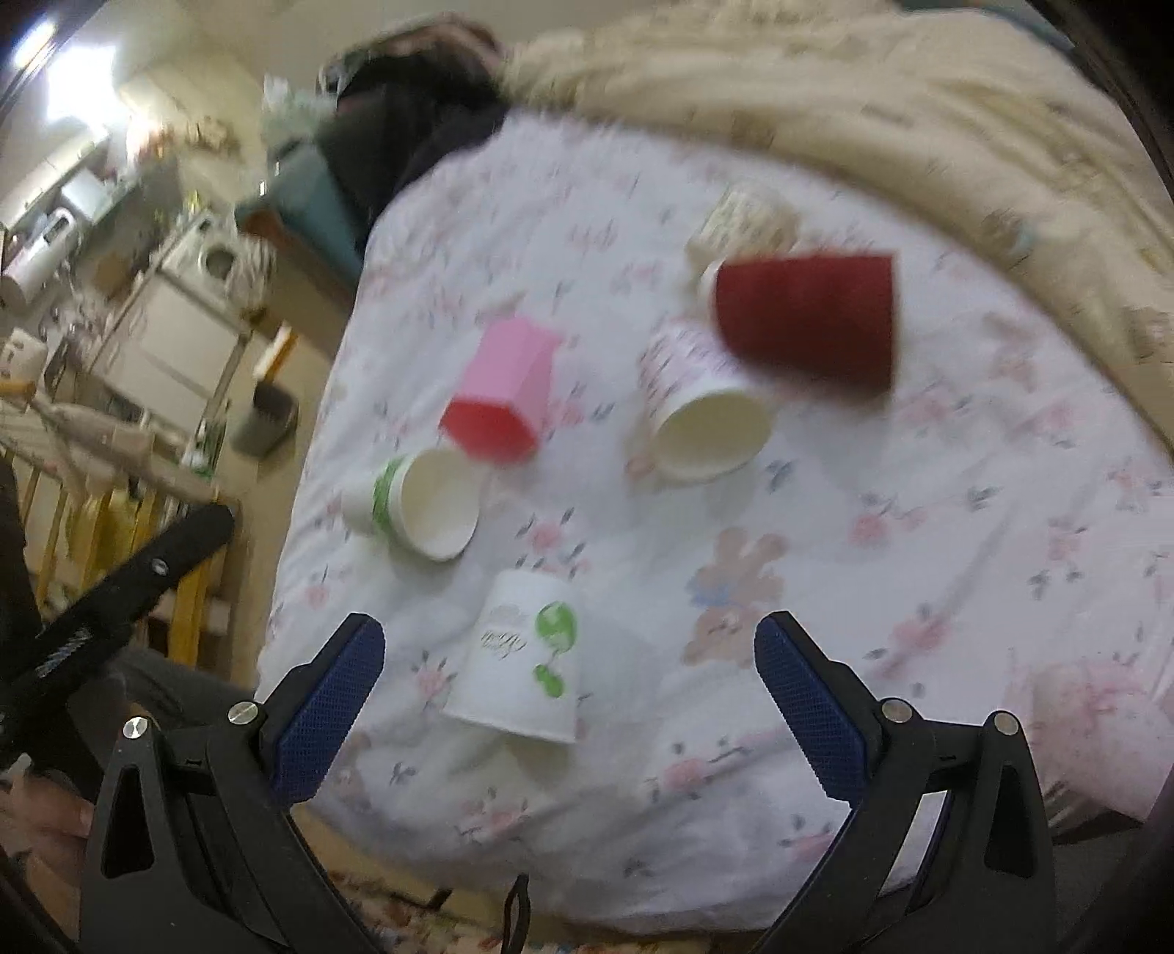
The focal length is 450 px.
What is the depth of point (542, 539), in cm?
28.5
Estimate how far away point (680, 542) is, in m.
0.250
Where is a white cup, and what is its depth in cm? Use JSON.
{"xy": [517, 660], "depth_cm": 19.6}
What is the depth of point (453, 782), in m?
0.222
